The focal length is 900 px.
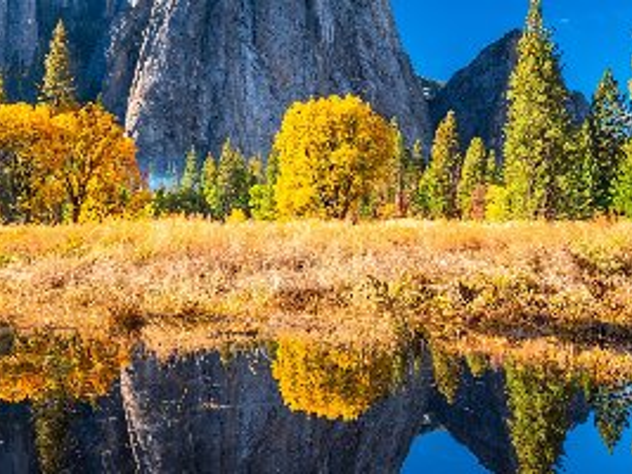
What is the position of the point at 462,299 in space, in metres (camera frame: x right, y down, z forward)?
(3.16, 1.37, 20.09)

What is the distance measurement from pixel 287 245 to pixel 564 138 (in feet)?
160

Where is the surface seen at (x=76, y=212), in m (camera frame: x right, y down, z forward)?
(-18.23, -1.90, 66.95)

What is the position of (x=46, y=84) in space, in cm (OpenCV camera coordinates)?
(-2355, -1337, 7632)

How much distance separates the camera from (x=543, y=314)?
19227mm

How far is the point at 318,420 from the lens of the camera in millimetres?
9875

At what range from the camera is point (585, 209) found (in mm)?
79015

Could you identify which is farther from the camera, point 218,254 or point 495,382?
point 218,254

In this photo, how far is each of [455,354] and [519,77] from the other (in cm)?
5316

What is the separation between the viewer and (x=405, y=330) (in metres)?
17.7

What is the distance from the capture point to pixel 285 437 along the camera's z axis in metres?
9.19

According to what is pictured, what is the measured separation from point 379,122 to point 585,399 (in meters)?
53.3

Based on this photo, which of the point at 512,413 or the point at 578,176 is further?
the point at 578,176

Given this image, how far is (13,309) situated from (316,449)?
44.3 ft

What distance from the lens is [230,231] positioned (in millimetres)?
26121

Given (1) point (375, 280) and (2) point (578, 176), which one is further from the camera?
(2) point (578, 176)

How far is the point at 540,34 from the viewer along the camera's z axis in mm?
65874

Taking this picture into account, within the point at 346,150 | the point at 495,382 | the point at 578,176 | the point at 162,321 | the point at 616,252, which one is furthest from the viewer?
the point at 578,176

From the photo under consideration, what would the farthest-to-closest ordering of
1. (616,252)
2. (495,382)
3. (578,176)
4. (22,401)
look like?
(578,176) → (616,252) → (495,382) → (22,401)

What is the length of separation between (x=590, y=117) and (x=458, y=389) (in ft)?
245

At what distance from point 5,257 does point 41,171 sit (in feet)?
132

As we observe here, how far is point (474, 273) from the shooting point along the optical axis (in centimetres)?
2131

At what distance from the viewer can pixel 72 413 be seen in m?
9.73
